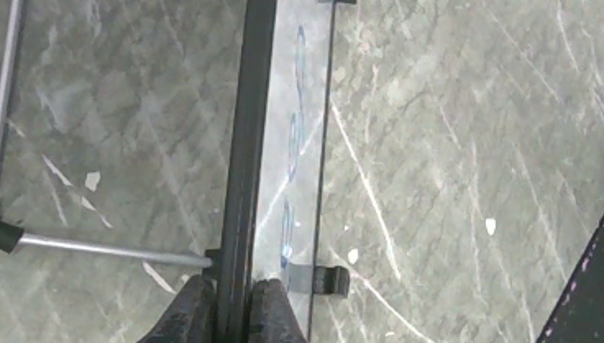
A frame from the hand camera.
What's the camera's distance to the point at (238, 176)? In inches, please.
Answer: 5.2 inches
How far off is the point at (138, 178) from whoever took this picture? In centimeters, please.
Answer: 31.3 centimeters
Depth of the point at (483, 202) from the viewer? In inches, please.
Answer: 17.0 inches
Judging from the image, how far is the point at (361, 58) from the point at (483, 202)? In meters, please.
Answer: 0.116 meters
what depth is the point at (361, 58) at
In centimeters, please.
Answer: 40.0 centimeters
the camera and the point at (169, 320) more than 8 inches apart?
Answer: Nope
